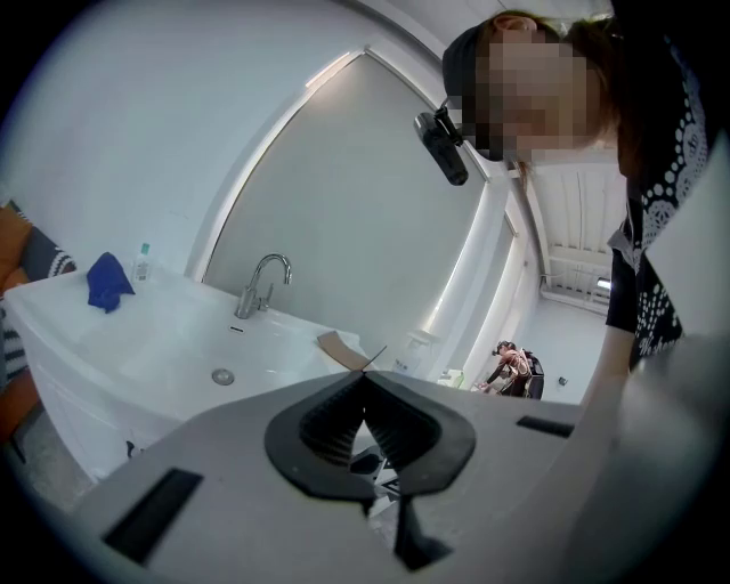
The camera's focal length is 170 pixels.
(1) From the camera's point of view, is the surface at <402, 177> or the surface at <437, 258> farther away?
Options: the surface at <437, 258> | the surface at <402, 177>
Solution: the surface at <437, 258>
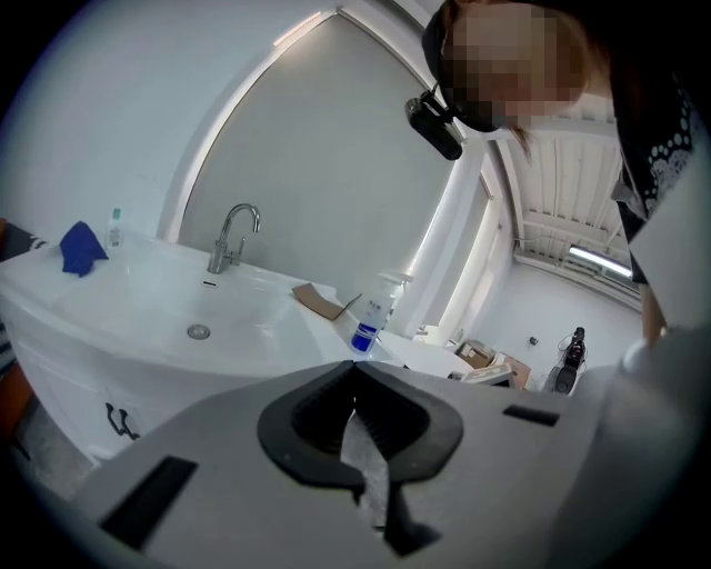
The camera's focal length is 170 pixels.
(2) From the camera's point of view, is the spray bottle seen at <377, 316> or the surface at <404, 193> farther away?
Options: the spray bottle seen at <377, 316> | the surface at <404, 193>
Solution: the surface at <404, 193>
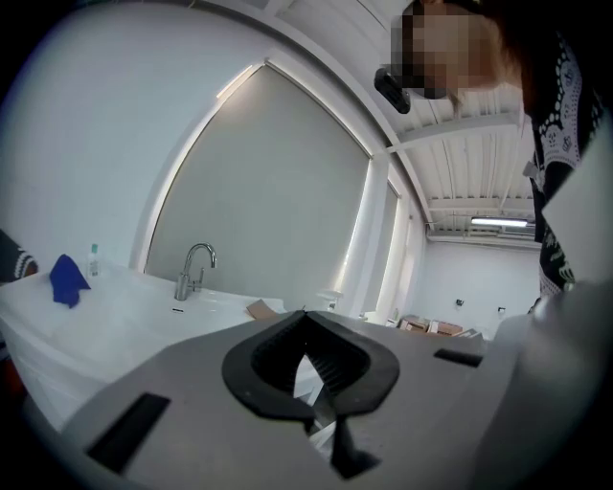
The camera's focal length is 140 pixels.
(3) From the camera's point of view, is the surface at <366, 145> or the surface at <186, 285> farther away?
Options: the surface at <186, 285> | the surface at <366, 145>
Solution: the surface at <366, 145>
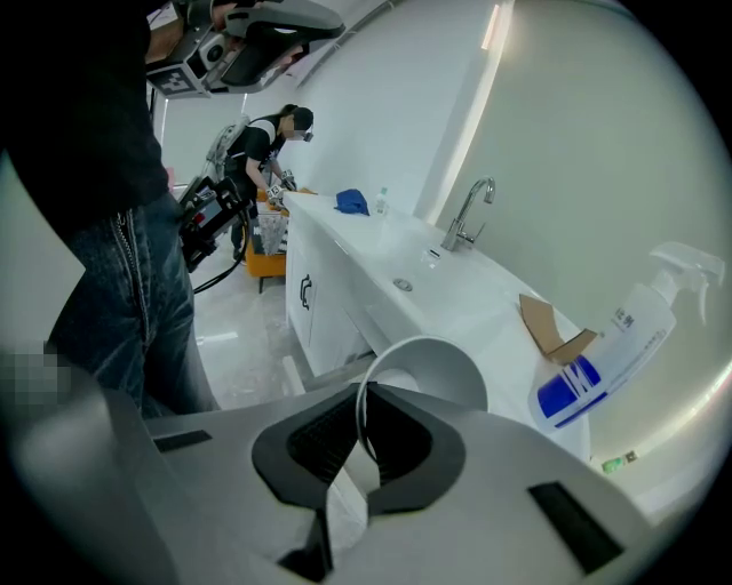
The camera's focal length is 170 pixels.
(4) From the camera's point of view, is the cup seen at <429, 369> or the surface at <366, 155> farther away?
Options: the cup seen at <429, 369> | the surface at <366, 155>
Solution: the surface at <366, 155>
